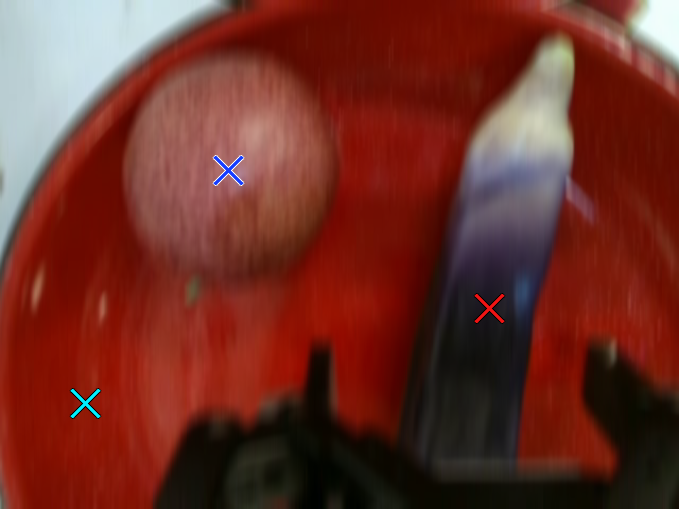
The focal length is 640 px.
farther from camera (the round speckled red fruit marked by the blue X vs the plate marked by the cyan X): the plate
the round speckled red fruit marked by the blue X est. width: 5.8 cm
